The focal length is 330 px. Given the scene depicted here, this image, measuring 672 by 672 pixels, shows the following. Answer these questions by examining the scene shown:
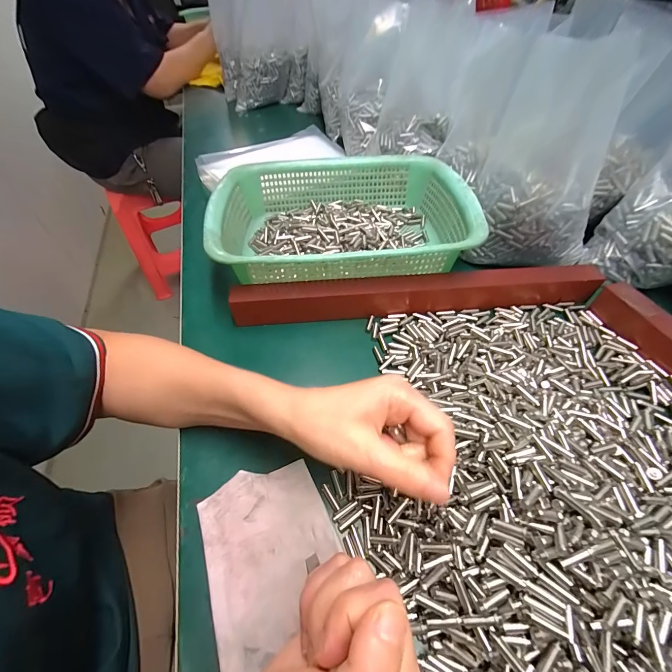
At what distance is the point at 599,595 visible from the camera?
0.178 meters

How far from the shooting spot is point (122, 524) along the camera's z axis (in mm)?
379

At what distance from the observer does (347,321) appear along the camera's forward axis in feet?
1.191

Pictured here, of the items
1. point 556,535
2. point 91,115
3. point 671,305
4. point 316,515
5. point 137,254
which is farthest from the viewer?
point 137,254

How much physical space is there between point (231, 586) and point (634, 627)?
8.96 inches

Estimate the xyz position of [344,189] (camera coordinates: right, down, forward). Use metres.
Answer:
(0.013, -0.213, 0.474)

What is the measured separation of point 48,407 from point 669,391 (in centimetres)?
49.5

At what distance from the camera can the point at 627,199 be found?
1.227 ft

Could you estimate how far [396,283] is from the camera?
0.346 metres

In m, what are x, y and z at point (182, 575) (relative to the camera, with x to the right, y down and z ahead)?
(-0.101, 0.158, 0.217)

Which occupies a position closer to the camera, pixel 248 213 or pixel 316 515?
pixel 316 515

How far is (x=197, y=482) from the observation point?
0.826ft

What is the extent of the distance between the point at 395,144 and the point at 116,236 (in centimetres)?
130.9

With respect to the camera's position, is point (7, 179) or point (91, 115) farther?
point (7, 179)

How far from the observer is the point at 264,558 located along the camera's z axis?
8.67 inches

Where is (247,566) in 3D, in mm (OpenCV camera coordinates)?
(-59, 153, 217)

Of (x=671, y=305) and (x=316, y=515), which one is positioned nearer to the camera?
(x=316, y=515)

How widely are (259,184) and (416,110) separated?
0.249 m

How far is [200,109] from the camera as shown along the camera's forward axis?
861 millimetres

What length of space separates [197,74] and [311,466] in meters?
1.104

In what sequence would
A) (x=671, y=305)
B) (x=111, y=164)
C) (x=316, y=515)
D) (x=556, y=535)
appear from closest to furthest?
(x=556, y=535) → (x=316, y=515) → (x=671, y=305) → (x=111, y=164)

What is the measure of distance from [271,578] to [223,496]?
65 mm

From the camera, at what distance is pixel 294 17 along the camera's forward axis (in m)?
0.726
